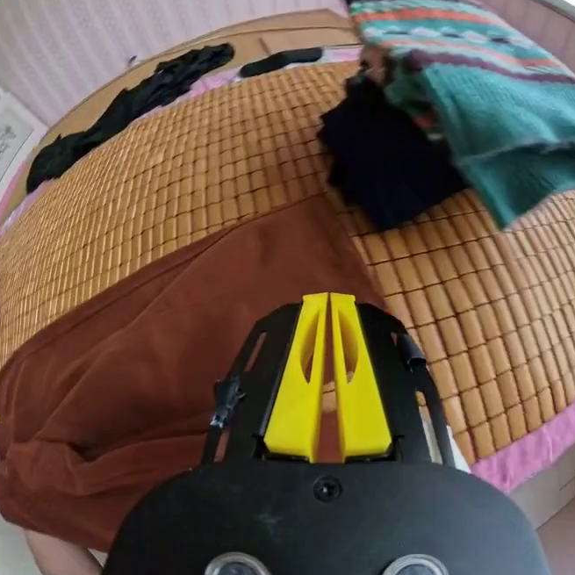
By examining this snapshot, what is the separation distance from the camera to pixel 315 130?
361 millimetres

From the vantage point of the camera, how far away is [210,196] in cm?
34.8

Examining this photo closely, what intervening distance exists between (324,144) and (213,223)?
8.02 inches

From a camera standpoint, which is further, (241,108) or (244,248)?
(241,108)

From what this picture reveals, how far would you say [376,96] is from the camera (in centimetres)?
22.5

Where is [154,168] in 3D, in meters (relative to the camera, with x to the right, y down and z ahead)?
(-0.264, -0.225, 0.415)

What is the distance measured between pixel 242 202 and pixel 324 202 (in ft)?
0.369

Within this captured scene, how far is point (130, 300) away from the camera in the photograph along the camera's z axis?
0.312 meters

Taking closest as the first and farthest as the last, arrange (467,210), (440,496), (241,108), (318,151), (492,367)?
1. (440,496)
2. (492,367)
3. (467,210)
4. (318,151)
5. (241,108)

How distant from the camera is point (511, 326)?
19.3cm

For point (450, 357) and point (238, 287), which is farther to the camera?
point (238, 287)

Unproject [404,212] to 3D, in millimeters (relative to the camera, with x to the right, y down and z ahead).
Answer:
(123, -83, 237)

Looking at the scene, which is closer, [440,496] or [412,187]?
[440,496]

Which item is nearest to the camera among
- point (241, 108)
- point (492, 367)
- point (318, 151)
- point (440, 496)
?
point (440, 496)

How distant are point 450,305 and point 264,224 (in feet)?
0.777

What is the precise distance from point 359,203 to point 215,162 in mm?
251

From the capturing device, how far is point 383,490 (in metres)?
0.039

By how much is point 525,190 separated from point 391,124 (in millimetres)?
159

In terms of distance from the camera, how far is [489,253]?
227 millimetres

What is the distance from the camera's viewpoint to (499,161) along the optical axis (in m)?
0.165

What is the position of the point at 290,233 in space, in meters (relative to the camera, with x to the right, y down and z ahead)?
(0.002, -0.065, 0.290)

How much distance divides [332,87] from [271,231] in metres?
0.389

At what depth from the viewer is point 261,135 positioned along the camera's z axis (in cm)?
38.2
